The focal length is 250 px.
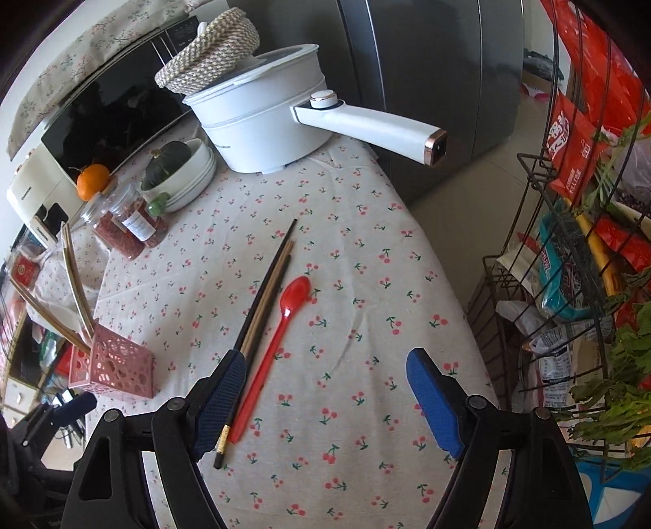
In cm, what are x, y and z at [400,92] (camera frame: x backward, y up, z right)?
(-35.9, 37.1, 14.1)

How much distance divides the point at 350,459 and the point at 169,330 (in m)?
0.27

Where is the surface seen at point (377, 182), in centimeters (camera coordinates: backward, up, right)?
(-31.7, 14.2, 6.8)

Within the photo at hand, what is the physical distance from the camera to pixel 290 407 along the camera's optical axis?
20.7 cm

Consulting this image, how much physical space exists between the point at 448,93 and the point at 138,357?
77.6 centimetres

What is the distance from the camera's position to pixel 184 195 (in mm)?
370

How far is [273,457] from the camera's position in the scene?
0.607 feet

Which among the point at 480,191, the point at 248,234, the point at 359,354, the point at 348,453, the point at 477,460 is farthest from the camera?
the point at 480,191

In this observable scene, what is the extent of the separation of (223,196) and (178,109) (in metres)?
0.31

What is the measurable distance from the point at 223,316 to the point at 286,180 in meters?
0.23

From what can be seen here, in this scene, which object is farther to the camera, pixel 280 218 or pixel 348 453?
pixel 280 218

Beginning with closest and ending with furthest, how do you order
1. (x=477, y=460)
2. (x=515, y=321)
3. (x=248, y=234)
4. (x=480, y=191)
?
(x=477, y=460) → (x=515, y=321) → (x=248, y=234) → (x=480, y=191)

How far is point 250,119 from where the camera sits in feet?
0.92

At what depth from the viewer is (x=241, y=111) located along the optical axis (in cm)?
26.7

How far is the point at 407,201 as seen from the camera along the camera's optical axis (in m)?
0.64

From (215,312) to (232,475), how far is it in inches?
7.33

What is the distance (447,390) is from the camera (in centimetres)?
8.0

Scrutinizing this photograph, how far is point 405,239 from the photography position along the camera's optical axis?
0.866ft

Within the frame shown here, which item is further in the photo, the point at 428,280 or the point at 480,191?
the point at 480,191

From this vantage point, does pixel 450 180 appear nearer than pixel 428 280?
No

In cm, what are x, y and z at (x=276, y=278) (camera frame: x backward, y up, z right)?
(-27.5, 0.9, -5.7)

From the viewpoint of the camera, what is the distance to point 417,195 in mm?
654

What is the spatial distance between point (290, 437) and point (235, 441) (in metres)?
0.06
